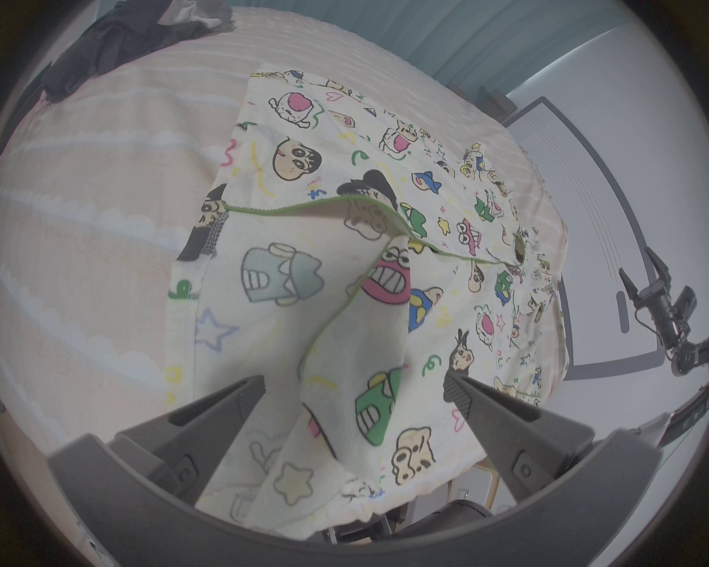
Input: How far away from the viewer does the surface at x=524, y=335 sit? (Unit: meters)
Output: 0.238 m
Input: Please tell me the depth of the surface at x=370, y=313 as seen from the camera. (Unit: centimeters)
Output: 12.3 cm
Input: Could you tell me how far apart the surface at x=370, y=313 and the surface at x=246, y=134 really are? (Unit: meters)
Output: 0.158 m
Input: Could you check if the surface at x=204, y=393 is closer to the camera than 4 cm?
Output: no
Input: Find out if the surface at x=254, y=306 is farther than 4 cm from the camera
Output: yes
